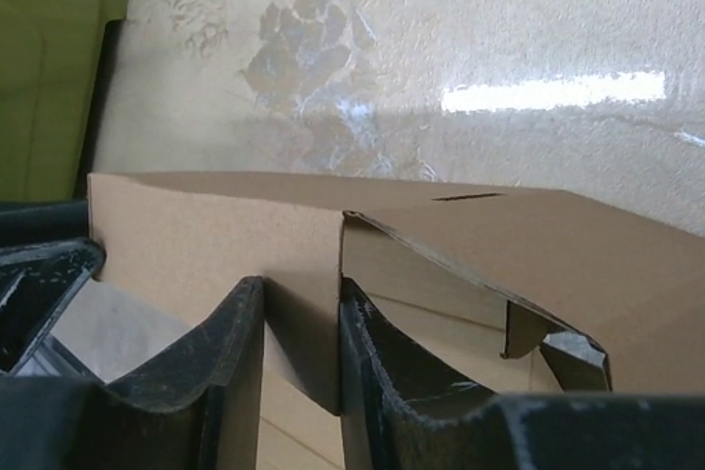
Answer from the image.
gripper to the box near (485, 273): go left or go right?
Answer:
That's right.
